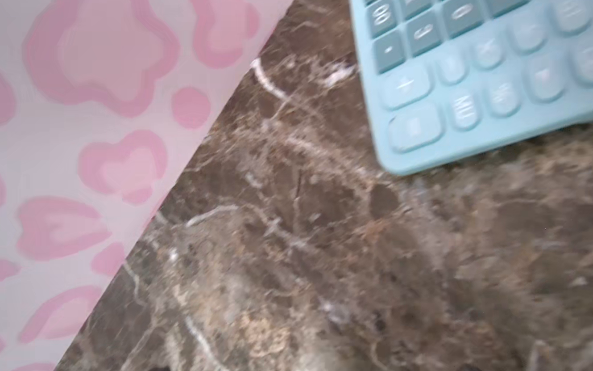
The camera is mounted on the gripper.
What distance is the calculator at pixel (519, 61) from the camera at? 0.118 metres.
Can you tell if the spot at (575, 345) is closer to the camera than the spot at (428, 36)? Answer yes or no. Yes.
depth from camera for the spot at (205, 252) 0.189 metres.
